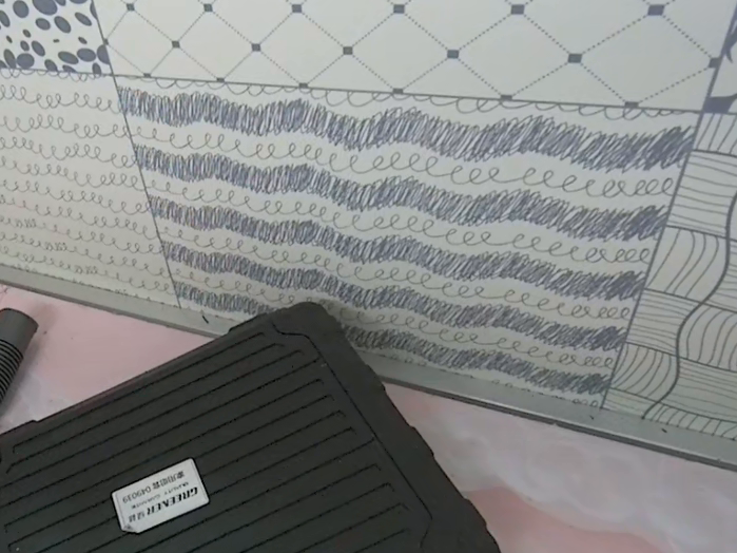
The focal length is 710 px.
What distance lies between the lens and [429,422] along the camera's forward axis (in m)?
0.662

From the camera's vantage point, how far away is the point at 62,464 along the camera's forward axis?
537 millimetres

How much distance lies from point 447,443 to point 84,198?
41.8cm

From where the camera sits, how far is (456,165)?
0.562m

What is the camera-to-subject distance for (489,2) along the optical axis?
0.480 m

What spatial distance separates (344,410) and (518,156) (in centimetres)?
20.9

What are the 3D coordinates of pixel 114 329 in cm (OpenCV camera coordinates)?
(-27.8, 5.3, 74.2)

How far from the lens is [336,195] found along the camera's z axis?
2.000 feet

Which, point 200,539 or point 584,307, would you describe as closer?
point 200,539

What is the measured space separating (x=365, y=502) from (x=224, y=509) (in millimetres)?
102

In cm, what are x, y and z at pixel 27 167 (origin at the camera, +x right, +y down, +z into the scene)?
(-35.6, -11.2, 69.4)

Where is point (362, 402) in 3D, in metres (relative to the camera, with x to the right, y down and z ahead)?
(-0.009, 0.094, 0.582)

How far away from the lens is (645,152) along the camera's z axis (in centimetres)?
52.1

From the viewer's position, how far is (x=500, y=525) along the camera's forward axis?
1.970 ft

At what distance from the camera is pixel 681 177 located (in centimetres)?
52.8

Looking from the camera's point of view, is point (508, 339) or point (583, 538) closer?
point (583, 538)

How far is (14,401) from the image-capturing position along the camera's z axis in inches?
26.54

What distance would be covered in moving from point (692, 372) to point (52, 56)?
0.567m

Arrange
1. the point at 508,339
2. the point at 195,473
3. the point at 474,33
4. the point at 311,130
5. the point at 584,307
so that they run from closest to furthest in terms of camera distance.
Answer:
the point at 474,33 → the point at 195,473 → the point at 311,130 → the point at 584,307 → the point at 508,339

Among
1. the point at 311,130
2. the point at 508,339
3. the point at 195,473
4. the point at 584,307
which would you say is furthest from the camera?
the point at 508,339

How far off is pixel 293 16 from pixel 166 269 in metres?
0.325

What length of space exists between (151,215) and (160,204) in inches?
1.03

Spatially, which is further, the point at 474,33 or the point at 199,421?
the point at 199,421
